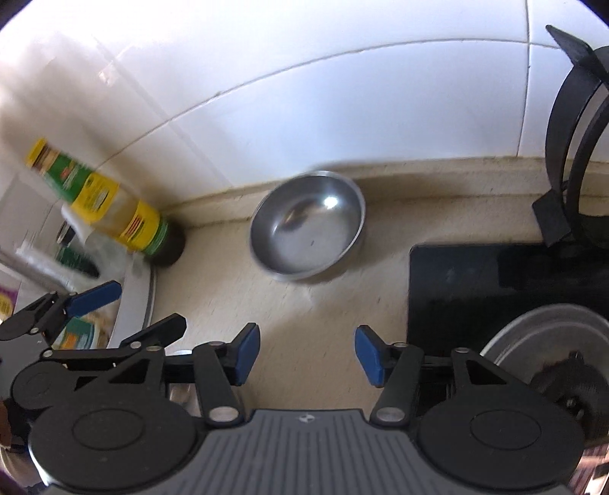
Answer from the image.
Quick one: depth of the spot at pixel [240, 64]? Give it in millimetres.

Depth: 180 millimetres.

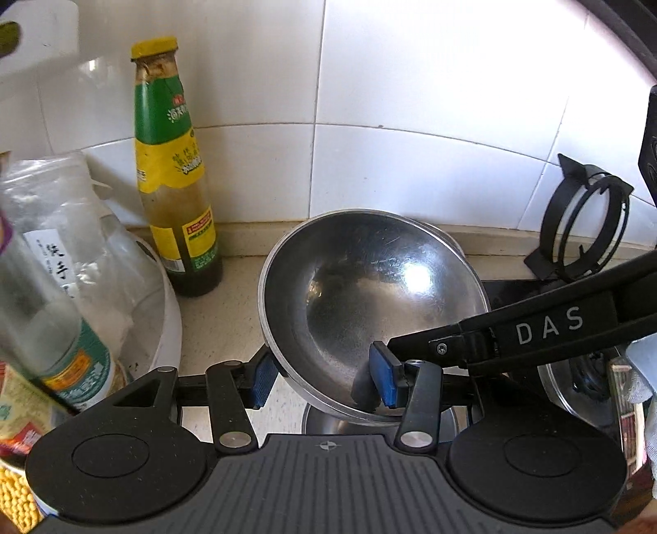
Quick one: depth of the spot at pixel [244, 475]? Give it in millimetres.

Depth: 47 millimetres.

